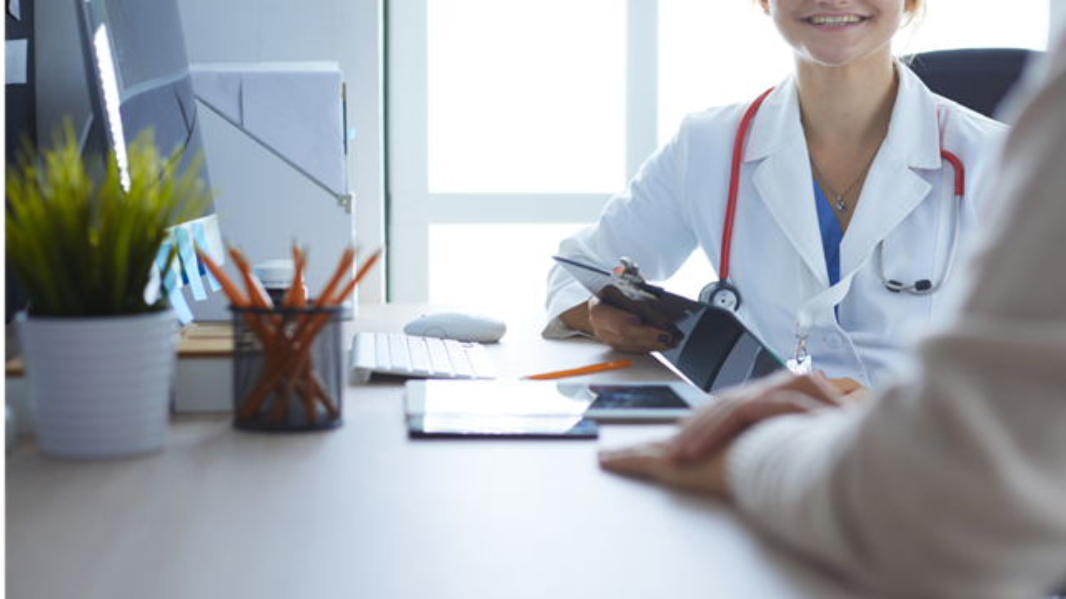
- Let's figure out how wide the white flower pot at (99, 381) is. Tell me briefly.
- The width across the white flower pot at (99, 381) works out to 0.10 meters.
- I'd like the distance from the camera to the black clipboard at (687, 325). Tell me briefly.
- The black clipboard at (687, 325) has a depth from the camera of 1.24 meters.
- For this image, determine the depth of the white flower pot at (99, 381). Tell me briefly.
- The camera is separated from the white flower pot at (99, 381) by 0.89 meters.
